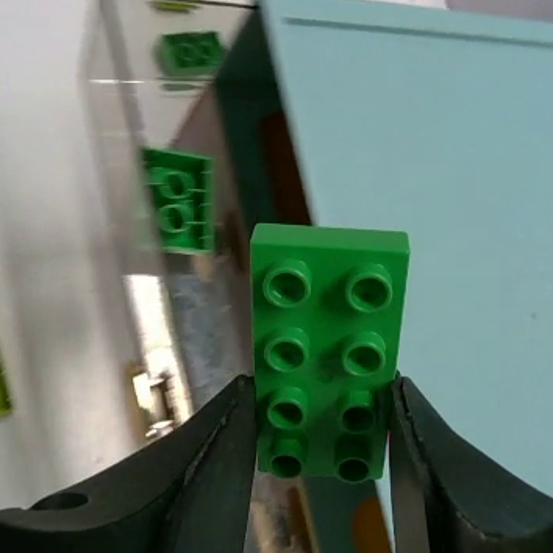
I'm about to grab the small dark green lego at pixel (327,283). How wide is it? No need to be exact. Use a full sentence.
The estimated width of the small dark green lego at pixel (327,283) is 3 cm.

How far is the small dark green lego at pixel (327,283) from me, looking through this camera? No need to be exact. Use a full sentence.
The picture puts the small dark green lego at pixel (327,283) at a depth of 12 cm.

